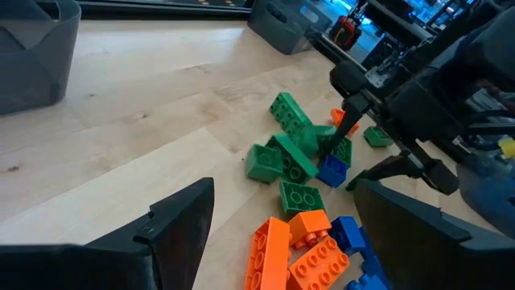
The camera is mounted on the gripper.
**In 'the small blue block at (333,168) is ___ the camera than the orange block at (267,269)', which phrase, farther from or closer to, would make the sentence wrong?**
Closer to

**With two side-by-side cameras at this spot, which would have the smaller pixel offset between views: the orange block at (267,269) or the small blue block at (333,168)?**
The small blue block

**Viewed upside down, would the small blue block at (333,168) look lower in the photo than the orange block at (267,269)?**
Yes

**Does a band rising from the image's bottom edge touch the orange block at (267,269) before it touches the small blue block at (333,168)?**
Yes

